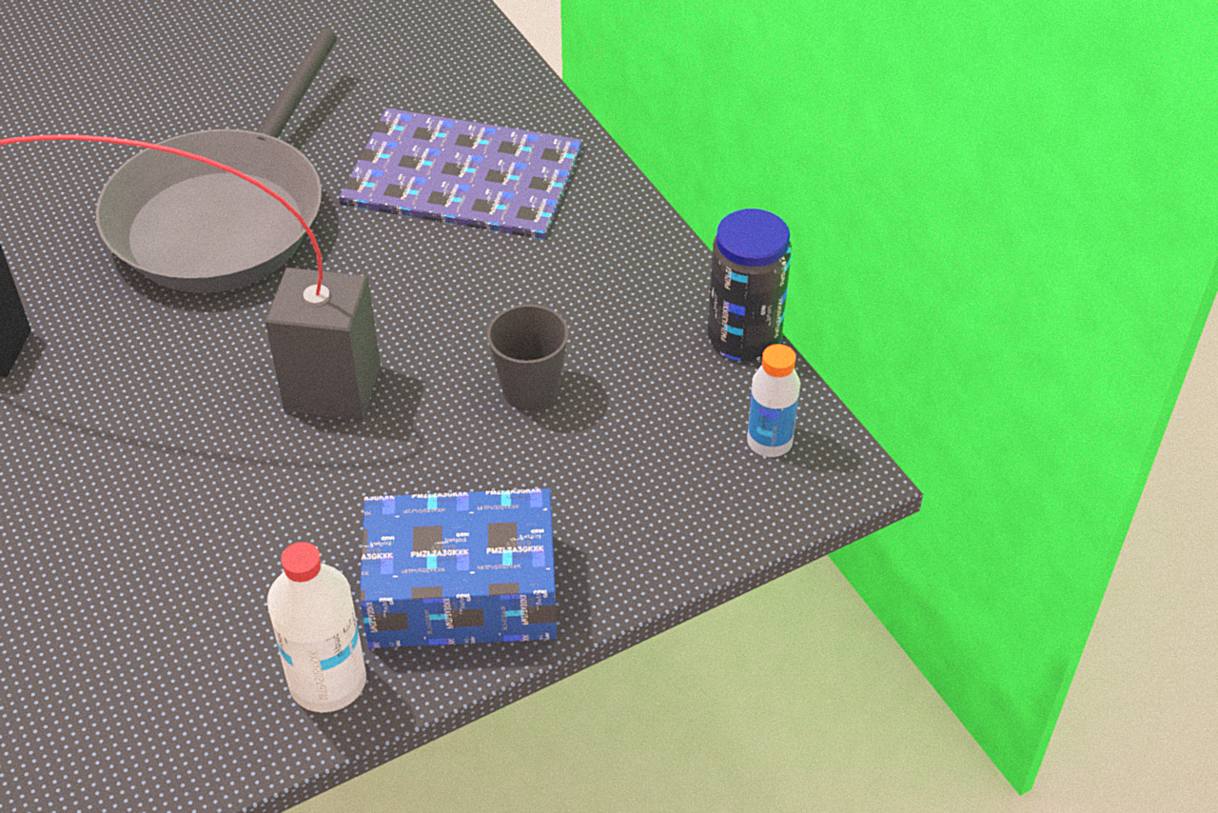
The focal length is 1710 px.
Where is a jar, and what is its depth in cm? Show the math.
Location: (748, 284)
Edges: (744, 360), (754, 208)
Apparent span = √((754 − 744)² + (360 − 208)²) = 152 px
Actual span ≈ 15.8 cm
Depth = focal length × actual span / apparent span = 1710 × 15.8 / 152 = 177.8 cm
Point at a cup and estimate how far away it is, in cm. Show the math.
Location: (528, 343)
Edges: (527, 305), (527, 410)
Apparent span = 410 − 305 = 105 px
Actual span ≈ 10.4 cm
Depth = focal length × actual span / apparent span = 1710 × 10.4 / 105 = 169.4 cm
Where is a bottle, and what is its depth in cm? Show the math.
Location: (774, 403)
Edges: (750, 398), (797, 403)
Apparent span = √((797 − 750)² + (403 − 398)²) = 47 px
Actual span ≈ 4.4 cm
Depth = focal length × actual span / apparent span = 1710 × 4.4 / 47 = 160.1 cm
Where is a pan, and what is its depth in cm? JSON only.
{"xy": [211, 207], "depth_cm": 189.9}
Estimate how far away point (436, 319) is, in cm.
179.0
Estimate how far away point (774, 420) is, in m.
1.62
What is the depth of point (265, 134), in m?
1.92
